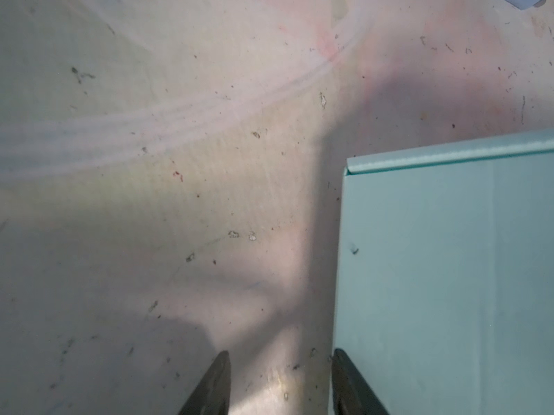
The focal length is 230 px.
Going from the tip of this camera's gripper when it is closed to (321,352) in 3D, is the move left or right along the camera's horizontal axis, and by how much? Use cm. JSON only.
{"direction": "right", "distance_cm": 2.4}

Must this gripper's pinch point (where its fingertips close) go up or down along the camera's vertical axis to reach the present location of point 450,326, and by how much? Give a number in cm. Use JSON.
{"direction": "up", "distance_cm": 1.9}

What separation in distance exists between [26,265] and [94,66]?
7.6cm

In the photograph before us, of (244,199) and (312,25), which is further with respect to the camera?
(312,25)

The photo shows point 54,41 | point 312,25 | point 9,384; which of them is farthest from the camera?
point 312,25

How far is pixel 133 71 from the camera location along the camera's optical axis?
0.106 m

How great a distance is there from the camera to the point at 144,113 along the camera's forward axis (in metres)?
0.105

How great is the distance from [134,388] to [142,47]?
13.4 centimetres

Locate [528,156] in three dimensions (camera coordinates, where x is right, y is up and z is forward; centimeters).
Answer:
(8.7, 1.6, 8.2)

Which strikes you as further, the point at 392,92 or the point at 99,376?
the point at 392,92

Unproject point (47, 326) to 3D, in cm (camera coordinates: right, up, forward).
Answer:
(-8.3, -4.0, 8.2)

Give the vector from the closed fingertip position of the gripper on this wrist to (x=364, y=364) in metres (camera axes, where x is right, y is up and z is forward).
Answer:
(0.035, -0.001, 0.000)

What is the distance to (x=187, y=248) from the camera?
10.2cm

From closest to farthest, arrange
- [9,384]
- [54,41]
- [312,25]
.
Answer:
1. [9,384]
2. [54,41]
3. [312,25]

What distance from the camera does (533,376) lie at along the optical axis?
2.55 inches

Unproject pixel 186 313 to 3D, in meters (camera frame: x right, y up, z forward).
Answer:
(-0.039, -0.043, 0.098)

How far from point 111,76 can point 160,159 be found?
0.120 ft

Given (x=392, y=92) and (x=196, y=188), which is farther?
(x=392, y=92)

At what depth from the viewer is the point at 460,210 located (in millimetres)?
88

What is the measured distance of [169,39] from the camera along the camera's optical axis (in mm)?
114

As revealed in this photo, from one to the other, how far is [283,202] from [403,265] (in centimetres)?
6.1

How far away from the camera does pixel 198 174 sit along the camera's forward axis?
109mm

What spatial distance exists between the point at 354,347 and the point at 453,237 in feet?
0.184

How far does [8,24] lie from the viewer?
0.093 m

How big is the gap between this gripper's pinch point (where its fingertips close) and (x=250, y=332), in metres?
0.021

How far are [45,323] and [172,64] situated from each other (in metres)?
0.110

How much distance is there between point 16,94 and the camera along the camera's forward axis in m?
0.090
